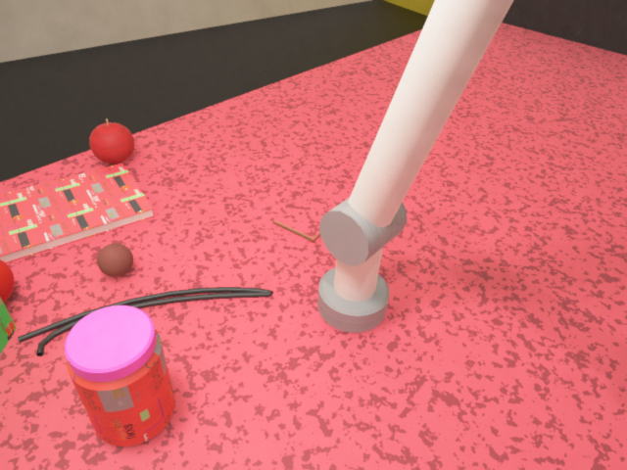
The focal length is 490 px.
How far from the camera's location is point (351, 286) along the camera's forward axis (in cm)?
51.4

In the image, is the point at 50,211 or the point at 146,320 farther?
the point at 50,211

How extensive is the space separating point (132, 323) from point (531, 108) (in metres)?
0.920

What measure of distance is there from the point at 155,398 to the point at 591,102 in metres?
1.056

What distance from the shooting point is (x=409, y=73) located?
0.355 m

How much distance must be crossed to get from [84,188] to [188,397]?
1.244ft

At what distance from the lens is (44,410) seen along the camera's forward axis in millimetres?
452

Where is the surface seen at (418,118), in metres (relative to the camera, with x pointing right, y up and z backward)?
(0.078, 0.086, -0.366)

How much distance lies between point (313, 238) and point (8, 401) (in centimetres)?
37.5

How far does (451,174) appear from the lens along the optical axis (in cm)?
80.0

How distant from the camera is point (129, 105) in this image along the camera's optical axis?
2.572 metres

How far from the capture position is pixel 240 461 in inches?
16.71

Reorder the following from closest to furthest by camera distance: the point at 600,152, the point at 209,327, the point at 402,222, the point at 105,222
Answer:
1. the point at 402,222
2. the point at 209,327
3. the point at 105,222
4. the point at 600,152

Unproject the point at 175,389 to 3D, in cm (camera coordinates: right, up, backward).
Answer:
(-13.3, -14.9, -47.5)

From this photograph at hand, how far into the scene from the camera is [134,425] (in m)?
0.408

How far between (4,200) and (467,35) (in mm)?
633

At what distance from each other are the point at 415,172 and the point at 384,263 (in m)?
0.231

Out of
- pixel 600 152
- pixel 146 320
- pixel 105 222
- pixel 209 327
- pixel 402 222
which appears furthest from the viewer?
pixel 600 152

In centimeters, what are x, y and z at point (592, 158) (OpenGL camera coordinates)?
(48.9, 13.5, -86.5)

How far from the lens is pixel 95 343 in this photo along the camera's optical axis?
1.243 feet

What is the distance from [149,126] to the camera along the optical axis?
94.62 inches

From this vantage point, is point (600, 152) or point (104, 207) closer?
point (104, 207)

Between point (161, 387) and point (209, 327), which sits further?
point (209, 327)
